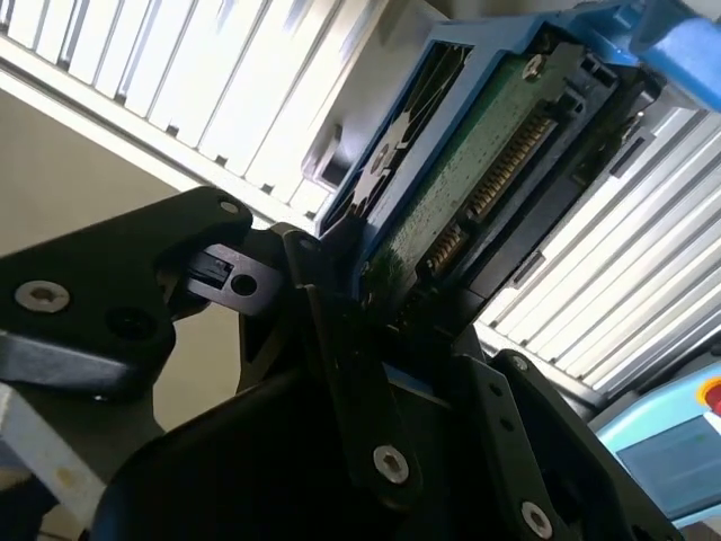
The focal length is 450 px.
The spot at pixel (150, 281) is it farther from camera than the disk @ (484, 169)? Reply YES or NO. NO
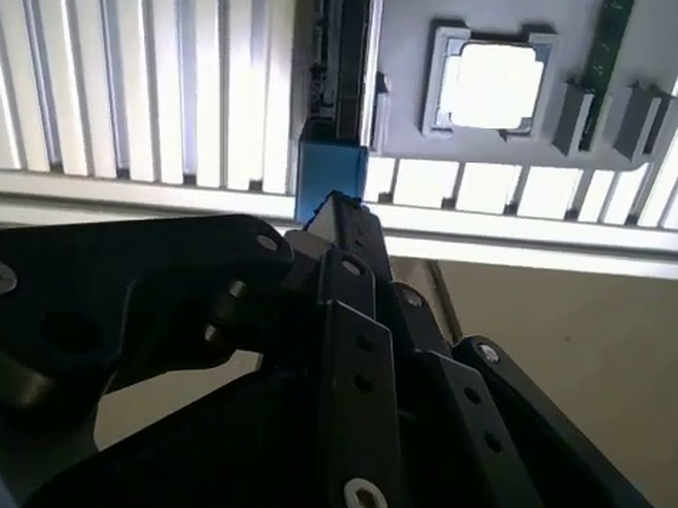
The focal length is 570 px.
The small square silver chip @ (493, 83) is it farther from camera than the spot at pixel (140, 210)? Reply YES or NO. NO
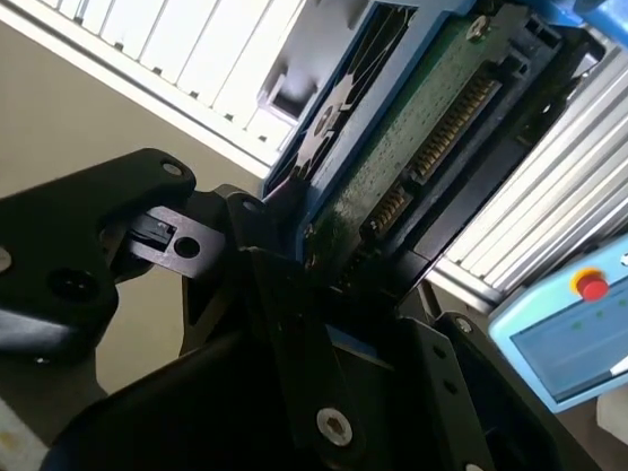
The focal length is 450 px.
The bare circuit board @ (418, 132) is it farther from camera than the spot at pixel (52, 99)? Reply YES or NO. NO
